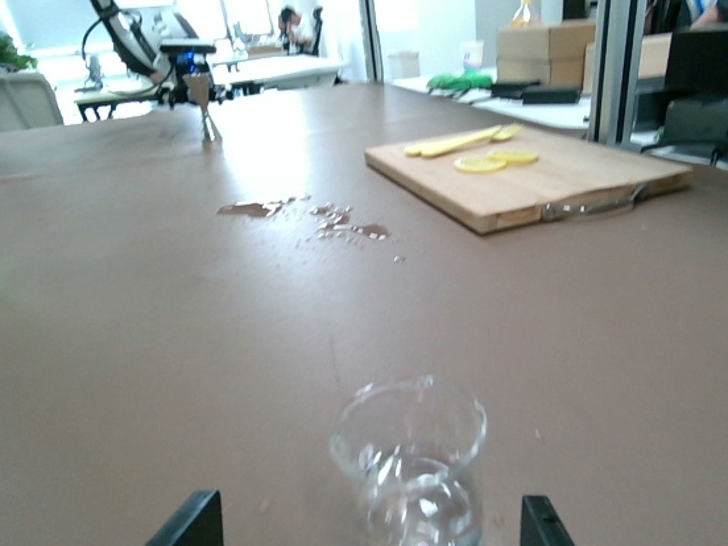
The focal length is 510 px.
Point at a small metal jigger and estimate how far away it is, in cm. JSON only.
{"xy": [197, 82], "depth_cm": 94.4}
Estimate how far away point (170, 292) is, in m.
0.402
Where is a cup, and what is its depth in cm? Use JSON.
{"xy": [408, 438], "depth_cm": 23.9}
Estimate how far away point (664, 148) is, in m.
0.647
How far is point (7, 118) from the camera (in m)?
2.114
